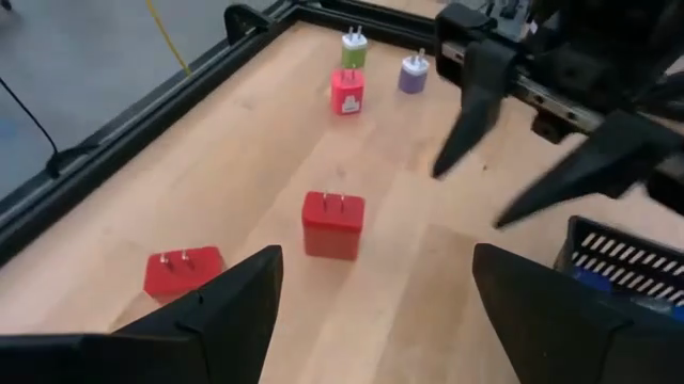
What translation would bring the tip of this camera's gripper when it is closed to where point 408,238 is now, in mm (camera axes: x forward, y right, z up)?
(199, 47, -19)

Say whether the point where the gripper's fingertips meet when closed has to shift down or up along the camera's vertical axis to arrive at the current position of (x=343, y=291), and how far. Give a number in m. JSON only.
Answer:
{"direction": "down", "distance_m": 0.058}

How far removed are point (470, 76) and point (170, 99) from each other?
0.329 meters

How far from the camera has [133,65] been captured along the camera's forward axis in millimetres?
1949

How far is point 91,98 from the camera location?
1755mm

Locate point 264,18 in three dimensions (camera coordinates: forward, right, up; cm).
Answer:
(48.6, -11.4, 25.0)

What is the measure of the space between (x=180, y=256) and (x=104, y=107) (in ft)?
6.265

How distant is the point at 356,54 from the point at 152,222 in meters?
0.318

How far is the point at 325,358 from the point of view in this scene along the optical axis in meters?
0.244

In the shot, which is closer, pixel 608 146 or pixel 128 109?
pixel 608 146

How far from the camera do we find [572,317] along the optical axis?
0.219 ft

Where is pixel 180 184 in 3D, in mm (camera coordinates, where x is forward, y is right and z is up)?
(336, -161, 11)

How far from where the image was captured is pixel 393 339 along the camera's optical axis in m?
0.255

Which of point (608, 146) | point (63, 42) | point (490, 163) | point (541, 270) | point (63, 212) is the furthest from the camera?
point (63, 42)

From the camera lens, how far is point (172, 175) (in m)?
0.343

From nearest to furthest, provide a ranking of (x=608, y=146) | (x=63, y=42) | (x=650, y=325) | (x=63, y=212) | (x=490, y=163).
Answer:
(x=650, y=325), (x=608, y=146), (x=63, y=212), (x=490, y=163), (x=63, y=42)

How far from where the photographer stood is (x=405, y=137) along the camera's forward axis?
39.0cm

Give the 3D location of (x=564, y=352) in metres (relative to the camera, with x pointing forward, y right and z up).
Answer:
(0.069, 0.044, -0.032)

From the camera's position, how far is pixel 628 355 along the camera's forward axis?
0.055 m

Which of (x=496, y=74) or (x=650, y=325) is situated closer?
(x=650, y=325)

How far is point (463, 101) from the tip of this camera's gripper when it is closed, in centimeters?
13.8

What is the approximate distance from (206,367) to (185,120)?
15.23 inches

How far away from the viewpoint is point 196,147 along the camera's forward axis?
14.45 inches

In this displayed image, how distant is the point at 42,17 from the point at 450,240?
121.05 inches

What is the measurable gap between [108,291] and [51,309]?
3.9 centimetres

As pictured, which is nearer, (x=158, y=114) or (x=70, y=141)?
(x=158, y=114)

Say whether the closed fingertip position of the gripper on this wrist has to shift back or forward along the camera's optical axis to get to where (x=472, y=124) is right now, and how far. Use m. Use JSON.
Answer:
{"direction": "forward", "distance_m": 0.090}
